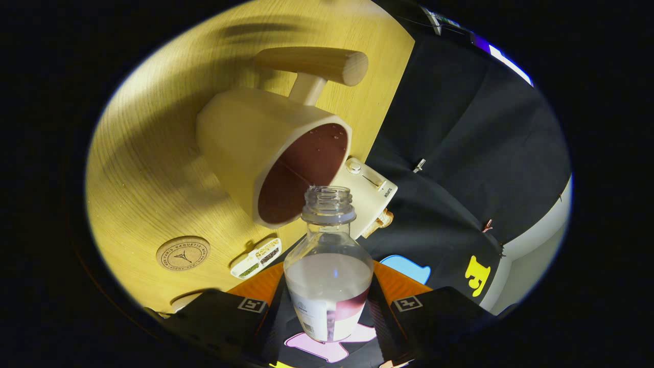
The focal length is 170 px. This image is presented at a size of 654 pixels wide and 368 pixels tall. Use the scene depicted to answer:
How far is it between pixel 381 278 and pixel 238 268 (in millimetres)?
327

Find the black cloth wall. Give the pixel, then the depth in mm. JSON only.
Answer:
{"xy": [460, 153], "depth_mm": 769}

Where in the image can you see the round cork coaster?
(183, 253)

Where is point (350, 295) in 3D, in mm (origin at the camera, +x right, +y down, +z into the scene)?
(12, 73, 82)

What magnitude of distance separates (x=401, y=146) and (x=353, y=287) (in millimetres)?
1080

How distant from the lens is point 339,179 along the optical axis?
383 millimetres

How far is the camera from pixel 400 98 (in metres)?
0.791

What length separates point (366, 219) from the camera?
375 mm

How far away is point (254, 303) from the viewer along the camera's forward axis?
2.41 inches

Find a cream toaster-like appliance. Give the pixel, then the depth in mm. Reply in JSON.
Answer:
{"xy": [370, 191], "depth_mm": 366}

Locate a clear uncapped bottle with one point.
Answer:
(328, 266)

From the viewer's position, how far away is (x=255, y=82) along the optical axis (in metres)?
0.109

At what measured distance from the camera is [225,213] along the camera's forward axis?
7.82 inches

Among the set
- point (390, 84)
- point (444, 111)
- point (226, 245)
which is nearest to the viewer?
point (226, 245)

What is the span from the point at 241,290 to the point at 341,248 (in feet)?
0.242

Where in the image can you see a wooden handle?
(314, 64)

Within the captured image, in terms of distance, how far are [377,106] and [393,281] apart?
0.445m

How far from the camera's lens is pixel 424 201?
36.01 inches

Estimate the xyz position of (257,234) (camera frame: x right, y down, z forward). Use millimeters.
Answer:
(-156, 106, 319)

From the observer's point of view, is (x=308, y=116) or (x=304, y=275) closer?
(x=308, y=116)

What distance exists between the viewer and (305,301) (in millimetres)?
83

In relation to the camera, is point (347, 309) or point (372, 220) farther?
point (372, 220)

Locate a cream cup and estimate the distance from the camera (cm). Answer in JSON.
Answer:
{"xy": [271, 153], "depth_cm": 5.4}
